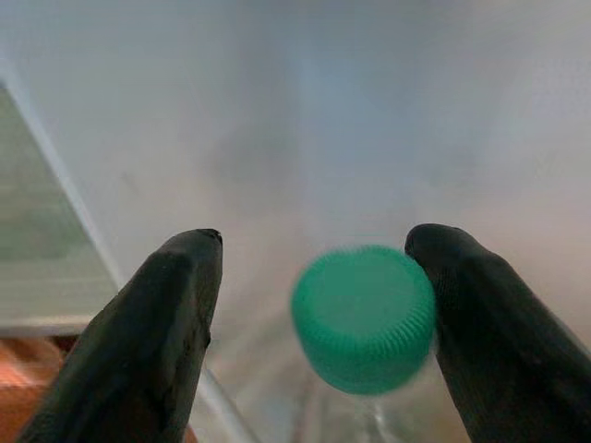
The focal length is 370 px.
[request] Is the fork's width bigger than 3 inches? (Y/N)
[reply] I don't see any fork in this image.
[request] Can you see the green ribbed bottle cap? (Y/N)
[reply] Y
